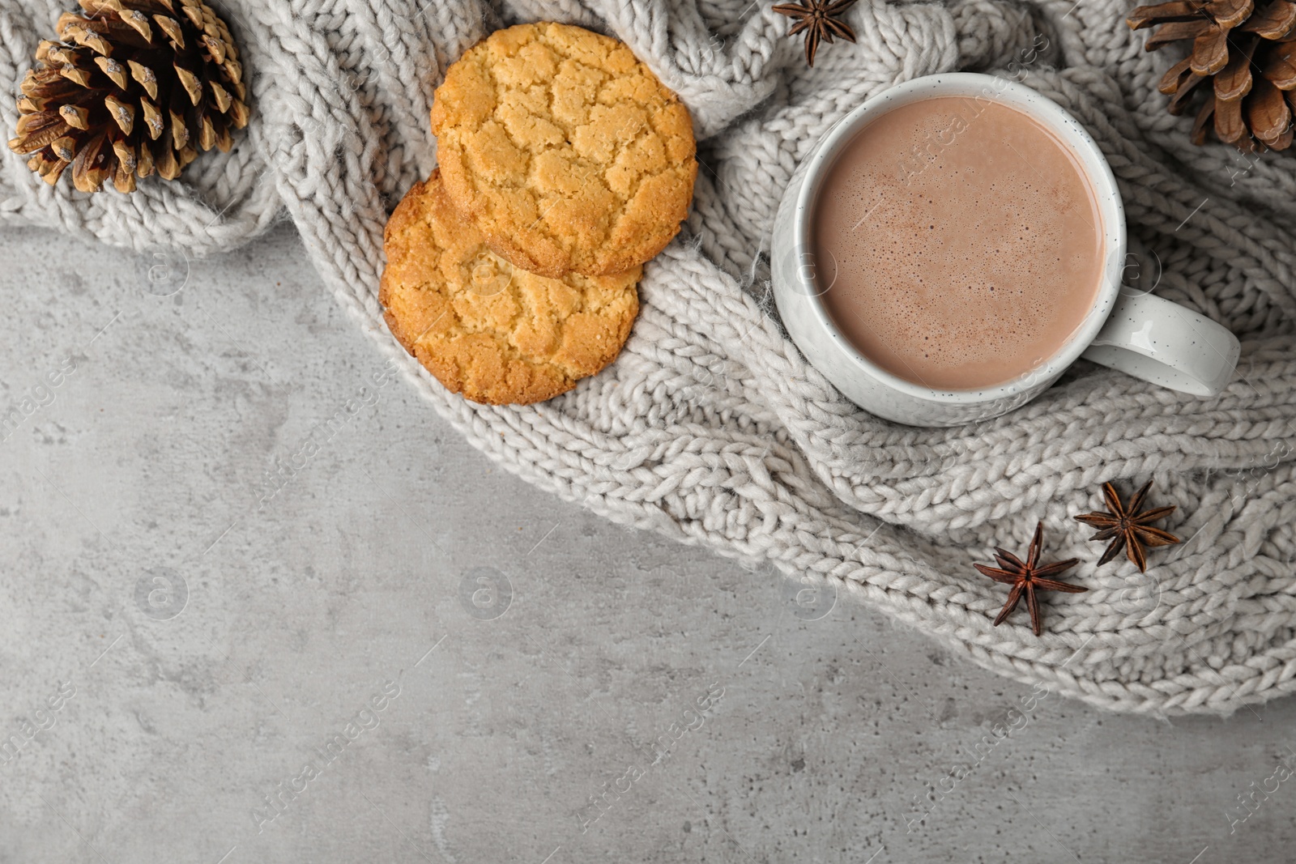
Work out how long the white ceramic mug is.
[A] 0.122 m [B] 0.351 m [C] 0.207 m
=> A
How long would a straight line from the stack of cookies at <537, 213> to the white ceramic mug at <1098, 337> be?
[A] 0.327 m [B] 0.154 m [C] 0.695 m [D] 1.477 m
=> B
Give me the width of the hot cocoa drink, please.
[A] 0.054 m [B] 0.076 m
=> B
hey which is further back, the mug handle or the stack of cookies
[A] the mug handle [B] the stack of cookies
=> B
